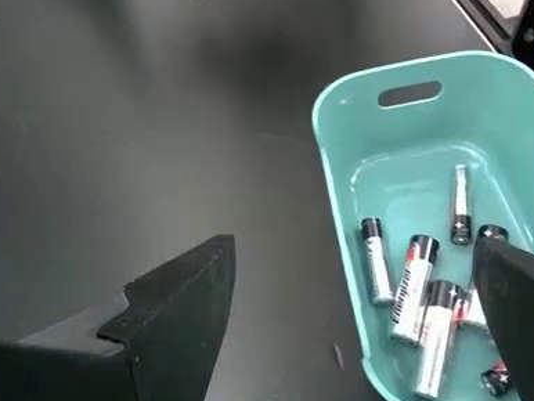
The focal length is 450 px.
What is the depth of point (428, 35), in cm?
32.8
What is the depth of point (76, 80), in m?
0.344
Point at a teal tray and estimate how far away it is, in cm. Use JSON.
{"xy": [491, 126], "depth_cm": 23.5}
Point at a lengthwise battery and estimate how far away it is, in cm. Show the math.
Location: (424, 248)
Edges: (402, 339), (425, 235)
Size in pixels = √((425 - 402)² + (339 - 235)²) = 107 px
Actual size ≈ 5.0 cm
Depth = focal length × actual size / size in pixels = 450 × 5.0 / 107 = 21.0 cm
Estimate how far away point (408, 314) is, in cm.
20.0
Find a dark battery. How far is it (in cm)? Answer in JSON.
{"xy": [494, 378], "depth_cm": 18.5}
